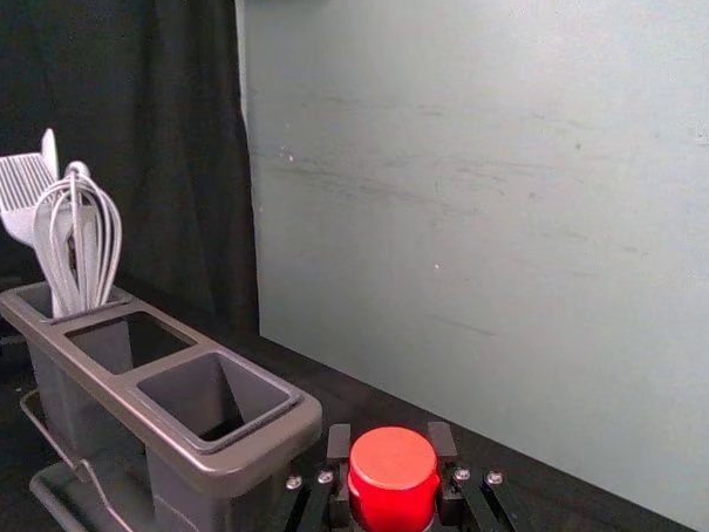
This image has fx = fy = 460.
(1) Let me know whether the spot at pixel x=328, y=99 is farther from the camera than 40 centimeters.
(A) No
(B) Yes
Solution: (B) Yes
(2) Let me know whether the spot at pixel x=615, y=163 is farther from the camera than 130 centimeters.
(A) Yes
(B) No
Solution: (B) No
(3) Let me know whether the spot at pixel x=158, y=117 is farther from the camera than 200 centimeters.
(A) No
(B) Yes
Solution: (A) No
